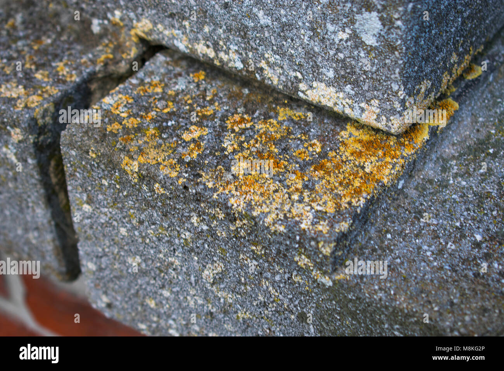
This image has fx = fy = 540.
1. Need depth of the red brick at (65, 310) from the camera. (Unit: millimetres) Leave out the unit.
380
